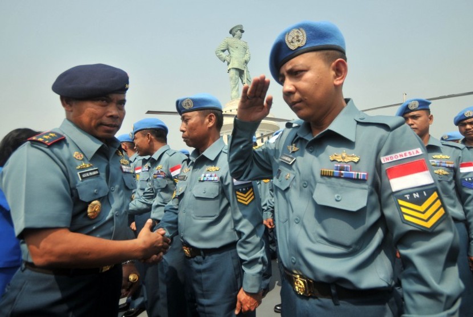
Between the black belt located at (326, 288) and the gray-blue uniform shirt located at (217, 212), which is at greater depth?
The farther one is the gray-blue uniform shirt.
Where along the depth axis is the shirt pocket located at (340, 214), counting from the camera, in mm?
871 mm from the camera.
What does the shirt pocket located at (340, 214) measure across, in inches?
The shirt pocket located at (340, 214): about 5.4 in.
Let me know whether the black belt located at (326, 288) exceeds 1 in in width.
Yes
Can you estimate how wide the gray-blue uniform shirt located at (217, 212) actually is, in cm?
About 44.5 cm, judging by the image.
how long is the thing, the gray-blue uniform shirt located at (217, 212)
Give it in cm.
I make the gray-blue uniform shirt located at (217, 212) about 66.9 cm.
